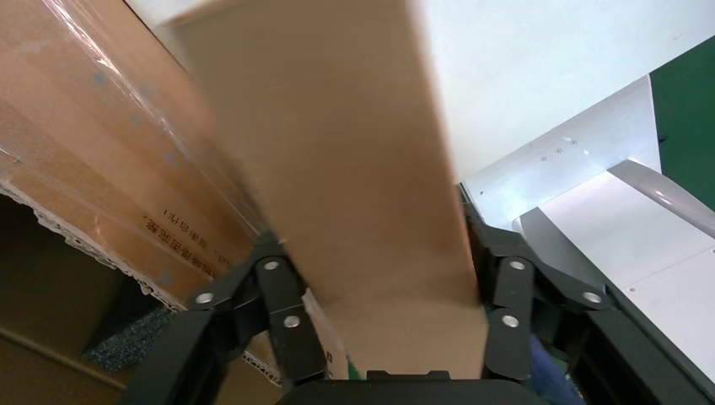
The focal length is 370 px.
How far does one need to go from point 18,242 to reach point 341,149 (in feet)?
1.501

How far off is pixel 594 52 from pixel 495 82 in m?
0.099

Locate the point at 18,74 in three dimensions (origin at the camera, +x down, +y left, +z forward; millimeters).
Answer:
(-54, 139, 150)

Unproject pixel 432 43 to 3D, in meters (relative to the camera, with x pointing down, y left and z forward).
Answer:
(-0.138, -0.063, 0.309)

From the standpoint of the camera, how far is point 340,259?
0.119m

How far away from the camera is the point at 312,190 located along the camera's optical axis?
106 millimetres

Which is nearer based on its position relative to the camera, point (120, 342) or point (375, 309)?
point (375, 309)

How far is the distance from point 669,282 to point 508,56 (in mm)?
554

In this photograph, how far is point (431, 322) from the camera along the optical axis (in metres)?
0.134

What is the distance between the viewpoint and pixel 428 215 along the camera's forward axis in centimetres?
11.1

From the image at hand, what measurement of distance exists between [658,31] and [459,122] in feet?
0.658

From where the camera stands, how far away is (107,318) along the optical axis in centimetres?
40.1

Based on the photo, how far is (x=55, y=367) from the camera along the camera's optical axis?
0.363m

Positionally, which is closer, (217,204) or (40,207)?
(40,207)

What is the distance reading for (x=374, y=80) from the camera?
91 mm

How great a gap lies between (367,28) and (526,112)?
0.329m

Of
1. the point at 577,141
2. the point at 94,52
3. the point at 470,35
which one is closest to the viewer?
the point at 94,52

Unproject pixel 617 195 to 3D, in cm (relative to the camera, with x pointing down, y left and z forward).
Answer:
(-2.5, -56.5, 79.2)

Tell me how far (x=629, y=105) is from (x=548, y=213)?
0.929ft

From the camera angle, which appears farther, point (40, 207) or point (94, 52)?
point (94, 52)

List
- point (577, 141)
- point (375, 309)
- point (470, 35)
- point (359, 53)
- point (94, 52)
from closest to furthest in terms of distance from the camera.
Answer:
point (359, 53), point (375, 309), point (94, 52), point (470, 35), point (577, 141)

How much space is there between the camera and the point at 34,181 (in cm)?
13.5

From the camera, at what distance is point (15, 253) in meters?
0.377
